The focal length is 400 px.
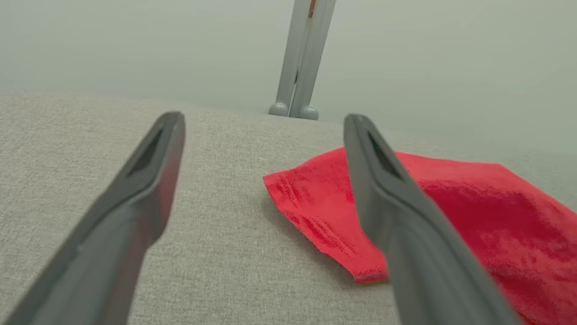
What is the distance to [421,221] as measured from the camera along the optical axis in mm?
79

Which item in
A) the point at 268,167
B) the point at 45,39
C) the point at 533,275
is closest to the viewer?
the point at 533,275

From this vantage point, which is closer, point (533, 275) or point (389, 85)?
point (533, 275)

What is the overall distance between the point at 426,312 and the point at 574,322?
0.23 metres

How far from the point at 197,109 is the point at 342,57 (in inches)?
16.75

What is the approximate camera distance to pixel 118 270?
67 millimetres

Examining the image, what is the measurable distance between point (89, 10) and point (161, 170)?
748 millimetres

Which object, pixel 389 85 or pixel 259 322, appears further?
pixel 389 85

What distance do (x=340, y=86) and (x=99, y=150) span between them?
1.908 feet

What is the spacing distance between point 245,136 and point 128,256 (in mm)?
370

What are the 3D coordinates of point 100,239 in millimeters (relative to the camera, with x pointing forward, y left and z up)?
(68, 32, -13)

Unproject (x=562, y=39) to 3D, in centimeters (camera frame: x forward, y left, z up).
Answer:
(85.3, -57.6, 25.9)

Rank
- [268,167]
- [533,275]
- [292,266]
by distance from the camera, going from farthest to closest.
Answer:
[268,167], [292,266], [533,275]

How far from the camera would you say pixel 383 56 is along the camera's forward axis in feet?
2.69

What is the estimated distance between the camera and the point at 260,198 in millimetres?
348

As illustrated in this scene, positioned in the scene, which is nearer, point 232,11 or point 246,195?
point 246,195

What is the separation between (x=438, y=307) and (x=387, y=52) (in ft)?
2.65

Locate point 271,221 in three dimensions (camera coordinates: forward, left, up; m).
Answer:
(0.329, 0.014, -0.046)

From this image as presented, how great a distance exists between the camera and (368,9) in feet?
2.49

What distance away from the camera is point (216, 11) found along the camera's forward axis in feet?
2.37

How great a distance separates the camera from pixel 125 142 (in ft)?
1.26

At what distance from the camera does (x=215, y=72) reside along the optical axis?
788 millimetres

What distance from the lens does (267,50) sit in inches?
30.75
